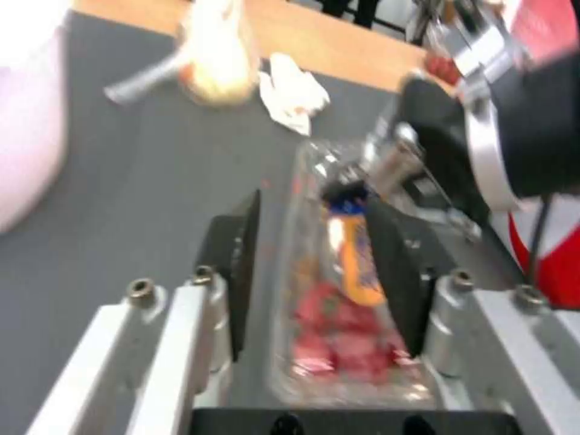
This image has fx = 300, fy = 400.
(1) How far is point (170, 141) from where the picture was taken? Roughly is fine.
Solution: 0.27 metres.
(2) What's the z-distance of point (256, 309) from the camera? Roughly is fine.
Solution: 0.20 metres.
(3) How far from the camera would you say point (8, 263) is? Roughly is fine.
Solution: 0.17 metres.
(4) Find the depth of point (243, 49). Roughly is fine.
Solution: 0.31 metres.
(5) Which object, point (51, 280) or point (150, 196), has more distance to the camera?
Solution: Point (150, 196).
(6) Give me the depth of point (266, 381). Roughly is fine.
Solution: 0.18 metres.
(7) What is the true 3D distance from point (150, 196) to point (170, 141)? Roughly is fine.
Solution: 0.06 metres.
